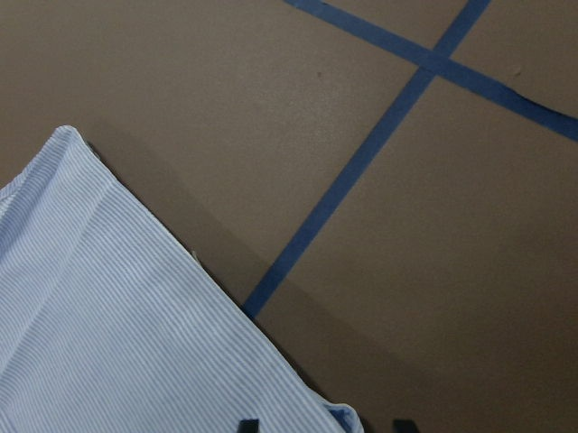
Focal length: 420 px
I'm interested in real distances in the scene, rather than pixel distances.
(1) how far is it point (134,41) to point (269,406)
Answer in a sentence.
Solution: Taking depth into account, point (134,41) and point (269,406) are 264 mm apart.
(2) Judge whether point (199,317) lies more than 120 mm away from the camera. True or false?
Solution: true
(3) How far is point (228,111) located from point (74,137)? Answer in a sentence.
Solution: Between point (228,111) and point (74,137), the distance is 116 mm.
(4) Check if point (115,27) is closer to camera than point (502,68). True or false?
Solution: false
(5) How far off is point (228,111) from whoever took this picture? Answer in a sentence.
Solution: The camera sees point (228,111) at a depth of 256 mm.
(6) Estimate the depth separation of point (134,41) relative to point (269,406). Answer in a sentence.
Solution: Point (134,41) sits deeper in the scene than point (269,406), by 104 mm.
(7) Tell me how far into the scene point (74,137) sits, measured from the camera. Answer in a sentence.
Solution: In this image, the depth of point (74,137) is roughly 288 mm.
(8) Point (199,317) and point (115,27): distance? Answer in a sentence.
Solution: Going straight from point (199,317) to point (115,27) covers 235 mm.
